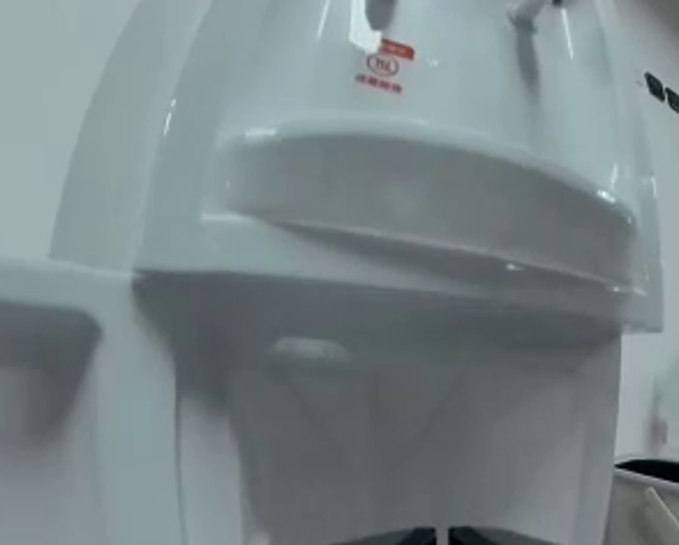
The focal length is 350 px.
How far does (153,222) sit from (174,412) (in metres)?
0.083

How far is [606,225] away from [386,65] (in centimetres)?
15.8

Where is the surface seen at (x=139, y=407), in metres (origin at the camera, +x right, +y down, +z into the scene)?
(-0.089, 0.054, 0.139)

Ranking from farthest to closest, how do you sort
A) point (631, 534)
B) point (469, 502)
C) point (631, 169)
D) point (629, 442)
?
point (629, 442), point (631, 534), point (469, 502), point (631, 169)

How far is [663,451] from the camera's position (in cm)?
54.4

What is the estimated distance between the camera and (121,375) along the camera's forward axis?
136 mm

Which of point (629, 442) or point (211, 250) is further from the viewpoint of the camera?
point (629, 442)

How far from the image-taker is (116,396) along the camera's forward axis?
13.3 centimetres

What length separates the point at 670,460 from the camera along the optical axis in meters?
0.418

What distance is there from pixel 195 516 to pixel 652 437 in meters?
1.013

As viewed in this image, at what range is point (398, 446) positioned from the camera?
32.2cm

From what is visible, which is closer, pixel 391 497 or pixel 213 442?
pixel 213 442

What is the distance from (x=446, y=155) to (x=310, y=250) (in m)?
0.064

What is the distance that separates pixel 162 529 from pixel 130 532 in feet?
0.052

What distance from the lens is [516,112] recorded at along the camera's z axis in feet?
0.722

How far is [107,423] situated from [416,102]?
22.8cm

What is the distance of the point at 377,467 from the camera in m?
0.317

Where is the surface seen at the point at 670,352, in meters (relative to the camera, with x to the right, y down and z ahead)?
(0.883, 0.166, 0.658)

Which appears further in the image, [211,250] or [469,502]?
[469,502]

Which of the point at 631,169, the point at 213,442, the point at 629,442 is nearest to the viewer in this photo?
the point at 213,442

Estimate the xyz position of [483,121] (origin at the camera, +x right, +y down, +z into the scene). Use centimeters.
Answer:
(8.8, -10.2, 21.3)

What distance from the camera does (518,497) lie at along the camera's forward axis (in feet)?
0.759

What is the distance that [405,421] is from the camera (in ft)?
1.075
